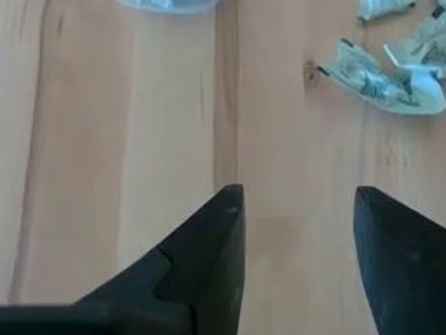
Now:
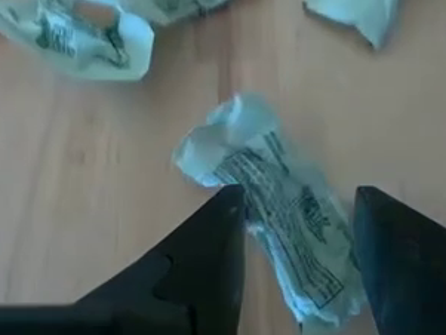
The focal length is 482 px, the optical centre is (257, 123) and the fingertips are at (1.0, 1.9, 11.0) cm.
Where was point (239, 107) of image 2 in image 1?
out of view
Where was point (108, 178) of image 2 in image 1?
[407, 173]
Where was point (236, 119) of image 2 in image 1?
out of view
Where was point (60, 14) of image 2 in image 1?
[378, 74]
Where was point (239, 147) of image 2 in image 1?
out of view
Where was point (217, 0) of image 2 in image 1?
out of view
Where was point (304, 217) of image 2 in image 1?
out of view
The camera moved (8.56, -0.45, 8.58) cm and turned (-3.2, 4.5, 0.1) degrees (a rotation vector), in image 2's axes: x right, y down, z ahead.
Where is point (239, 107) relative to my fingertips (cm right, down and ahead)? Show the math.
In image 1: out of view, so can't triangulate
Depth: about 11.3 cm
Right of the camera = (x - centre x) * depth / focal length = (239 - 257) * 11.3 / 482 = -0.4 cm
Down from the camera = (y - centre y) * depth / focal length = (107 - 123) * 11.3 / 482 = -0.4 cm
From the fingertips = (right, down, depth) - fingertips = (-0.4, -0.4, 11.3) - (1.0, 1.9, 11.0) = (-1.4, -2.3, 0.3) cm
Between the fingers? no
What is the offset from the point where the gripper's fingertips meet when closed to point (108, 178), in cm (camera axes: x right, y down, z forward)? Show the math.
In image 1: (407, 173)
Lens distortion: small
Corrected for the turn = (407, 173) rotated by (3.2, -4.5, -0.1) degrees = (366, 145)
Parallax in x = 366 - 108 = 258 px
Pixels from centre = 366 - 257 = 109 px
Depth = (focal length * move right - pixels from centre * move ahead) / parallax = (482 * 8.56 - 109 * 8.58) / 258 = (4125.92 - 935.22) / 258 = 3190.7 / 258 = 12.4 cm
Right of the camera = (x - centre x) * depth / focal length = (108 - 257) * 12.4 / 482 = -3.8 cm
Down from the camera = (y - centre y) * depth / focal length = (178 - 123) * 12.4 / 482 = 1.4 cm
From the fingertips = (right, down, depth) - fingertips = (-3.8, 1.4, 12.4) - (1.0, 1.9, 11.0) = (-4.8, -0.5, 1.4) cm
Between the fingers? no
